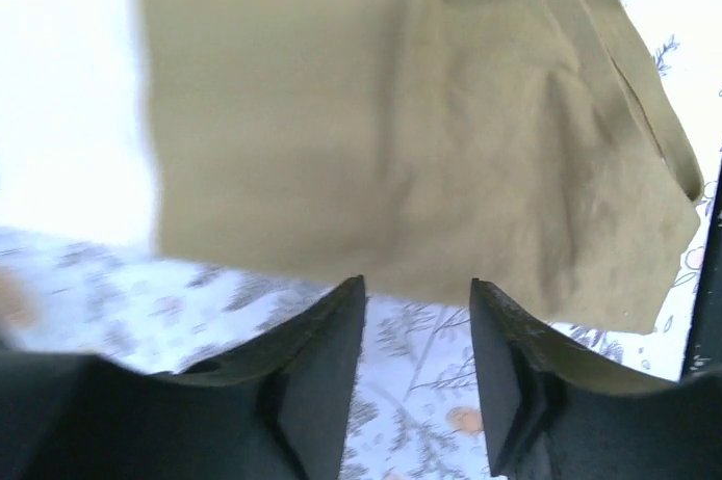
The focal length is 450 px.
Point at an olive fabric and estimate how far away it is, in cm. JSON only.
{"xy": [419, 137], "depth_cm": 16.8}
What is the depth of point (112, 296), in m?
0.219
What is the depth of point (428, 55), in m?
0.155
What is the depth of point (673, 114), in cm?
15.5
